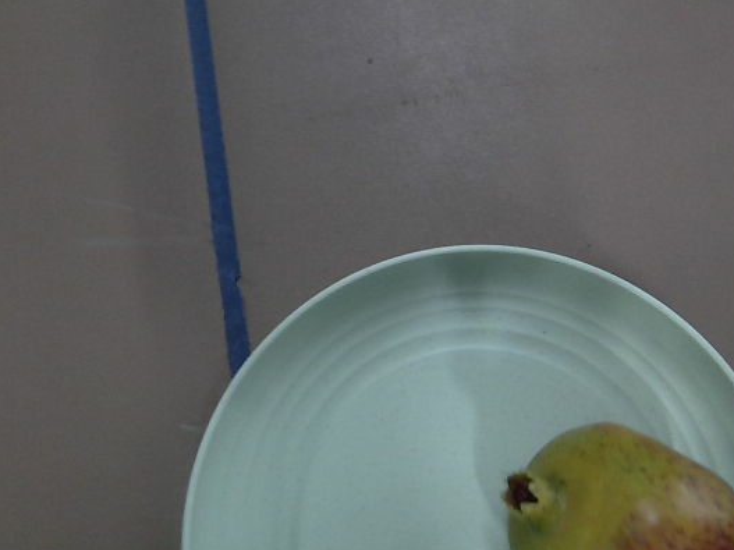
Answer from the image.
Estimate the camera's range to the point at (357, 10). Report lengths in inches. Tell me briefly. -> 11.7 inches.
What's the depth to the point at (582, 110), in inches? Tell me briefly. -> Depth: 11.0 inches.
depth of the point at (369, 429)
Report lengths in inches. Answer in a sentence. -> Its depth is about 10.4 inches.
